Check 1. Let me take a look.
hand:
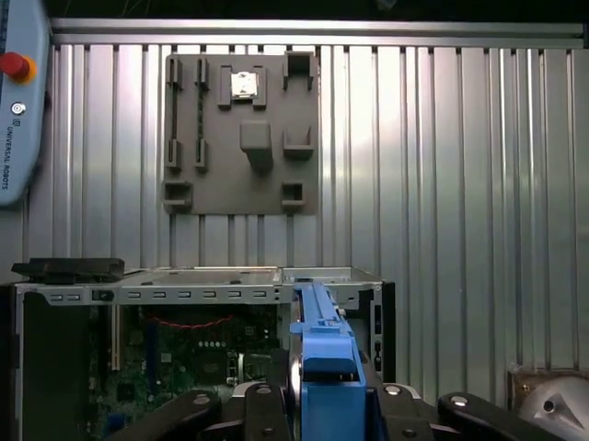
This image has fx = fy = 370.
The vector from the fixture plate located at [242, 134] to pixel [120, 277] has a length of 18.4cm.
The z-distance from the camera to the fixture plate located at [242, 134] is 35.0cm.
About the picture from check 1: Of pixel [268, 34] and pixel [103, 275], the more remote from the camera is pixel [268, 34].
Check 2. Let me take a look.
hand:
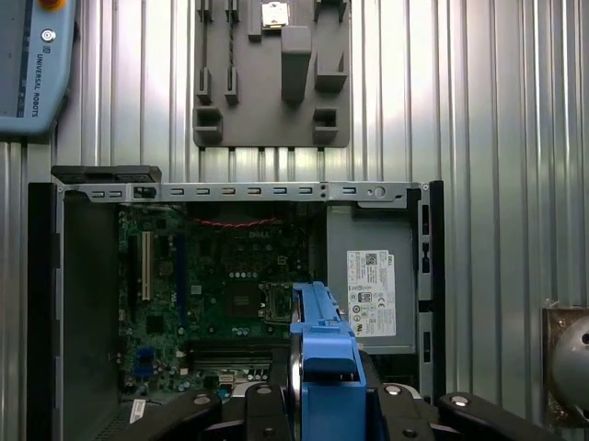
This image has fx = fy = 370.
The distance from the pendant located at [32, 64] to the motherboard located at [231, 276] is 36.3cm.
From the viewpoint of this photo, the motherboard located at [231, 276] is 46.0cm away.
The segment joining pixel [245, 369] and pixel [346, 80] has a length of 40.1cm.
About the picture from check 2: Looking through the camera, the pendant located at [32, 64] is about 44.9cm away.
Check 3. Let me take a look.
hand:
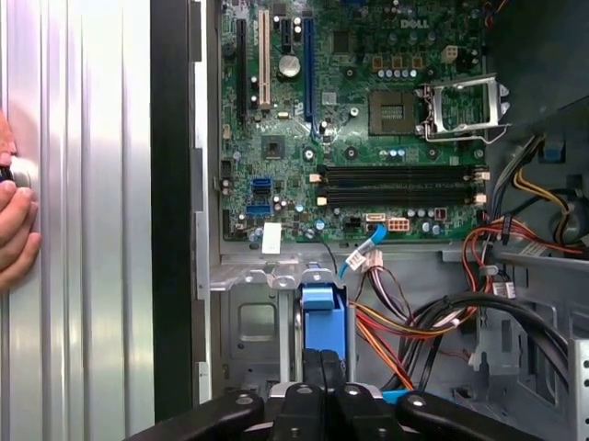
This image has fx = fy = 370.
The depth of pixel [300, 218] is 33.6cm.
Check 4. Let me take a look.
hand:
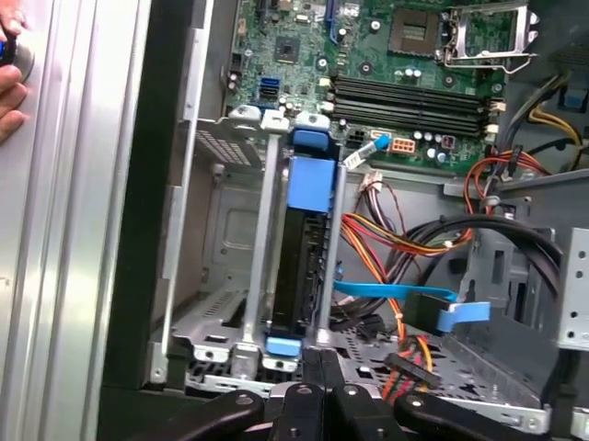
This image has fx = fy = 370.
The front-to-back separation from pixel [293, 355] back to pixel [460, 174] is 14.9cm.
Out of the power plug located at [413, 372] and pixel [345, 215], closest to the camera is the power plug located at [413, 372].
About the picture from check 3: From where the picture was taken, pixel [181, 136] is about 17.9cm away.
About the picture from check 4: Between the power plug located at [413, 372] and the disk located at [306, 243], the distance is 8.0cm.
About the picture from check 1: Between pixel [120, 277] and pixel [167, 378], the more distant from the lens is pixel [167, 378].
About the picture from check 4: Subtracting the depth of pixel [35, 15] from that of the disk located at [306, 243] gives -15.2cm.
